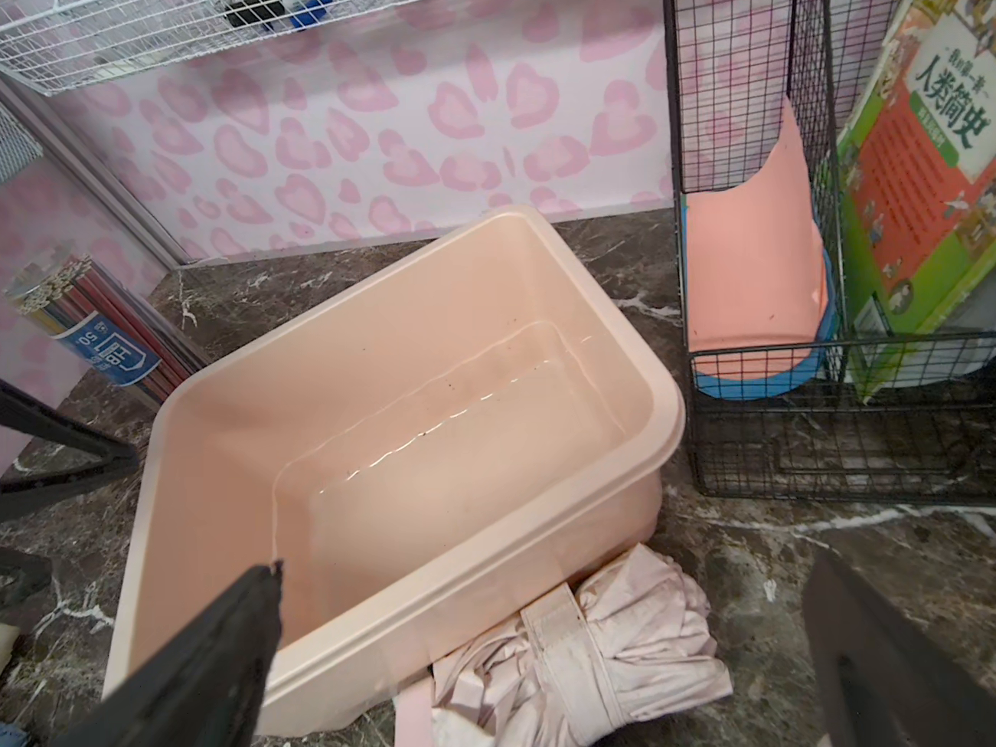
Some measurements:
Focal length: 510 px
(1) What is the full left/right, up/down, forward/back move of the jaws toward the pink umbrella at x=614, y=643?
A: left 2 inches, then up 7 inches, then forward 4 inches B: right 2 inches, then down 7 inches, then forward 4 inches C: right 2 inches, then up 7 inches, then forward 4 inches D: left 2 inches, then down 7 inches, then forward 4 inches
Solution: B
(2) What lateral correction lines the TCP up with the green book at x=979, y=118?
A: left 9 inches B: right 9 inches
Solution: B
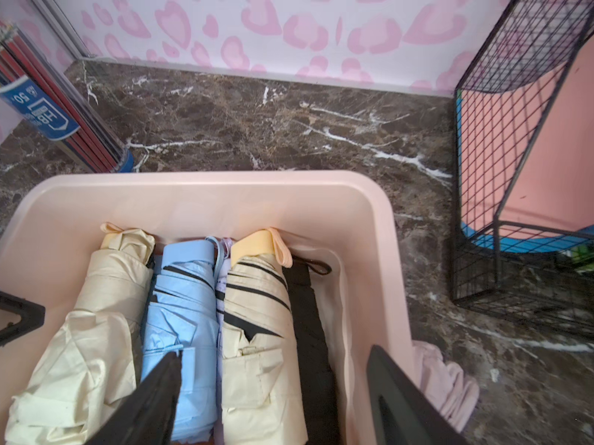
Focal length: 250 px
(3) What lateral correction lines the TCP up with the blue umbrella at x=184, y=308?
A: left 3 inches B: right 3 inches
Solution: A
